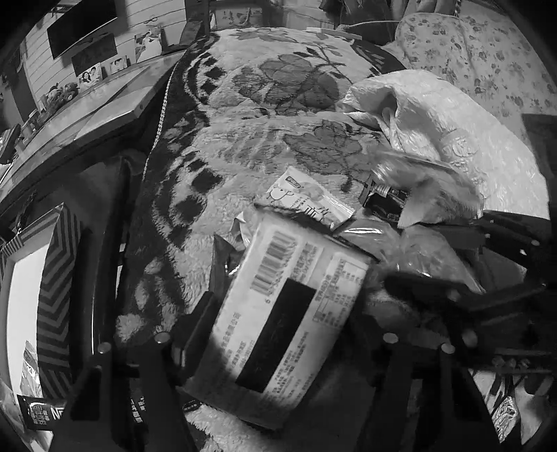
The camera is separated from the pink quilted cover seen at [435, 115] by 0.157 m.
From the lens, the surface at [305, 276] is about 0.091 m away.
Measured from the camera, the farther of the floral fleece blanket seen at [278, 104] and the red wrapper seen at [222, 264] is the floral fleece blanket.
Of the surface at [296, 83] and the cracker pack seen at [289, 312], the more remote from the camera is the surface at [296, 83].
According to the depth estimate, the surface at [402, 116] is 0.200 m from the camera.
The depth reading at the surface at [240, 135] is 0.229 m.
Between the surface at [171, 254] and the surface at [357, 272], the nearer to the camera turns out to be the surface at [357, 272].
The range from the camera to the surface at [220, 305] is 0.099 m.
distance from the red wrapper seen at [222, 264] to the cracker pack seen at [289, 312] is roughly 0.048 m
